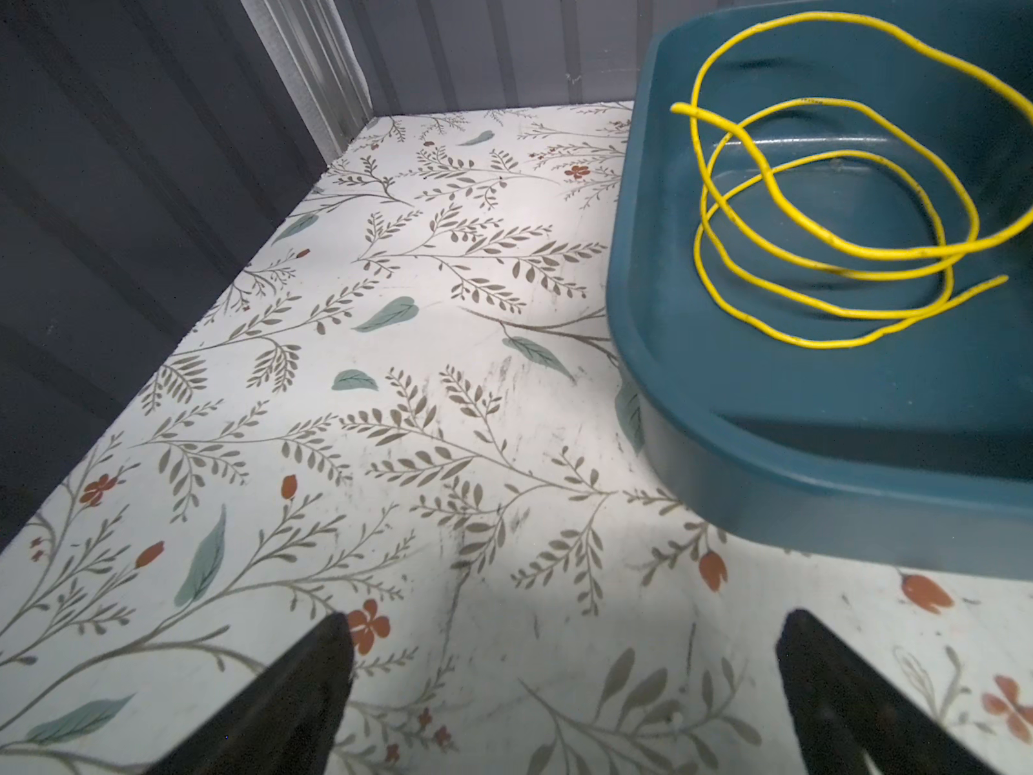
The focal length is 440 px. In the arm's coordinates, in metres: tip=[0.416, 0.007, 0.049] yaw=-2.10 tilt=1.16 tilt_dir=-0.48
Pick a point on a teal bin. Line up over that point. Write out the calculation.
Teal bin: at (975, 445)
Where the gripper would land: (578, 669)
Gap right in the image ≈ 0.132 m
Gap up in the image ≈ 0.054 m
Image right, in the arm's axes = (cos(yaw), sin(yaw)) = (cos(-2.10), sin(-2.10)) = (-0.505, -0.863)
Image up, in the arm's axes = (-sin(yaw), cos(yaw)) = (0.863, -0.505)
Move = gap right × image right + gap up × image up = 0.132 × (-0.505, -0.863) + 0.054 × (0.863, -0.505) = (-0.020, -0.141) m
New position = tip + move = (0.416, 0.007) + (-0.020, -0.141) = (0.396, -0.134) m
Length of the move = √((-0.020)² + (-0.141)²) = 0.142 m
Lined up already (within 0.02 m)? 0.142 ≥ 0.02, so no
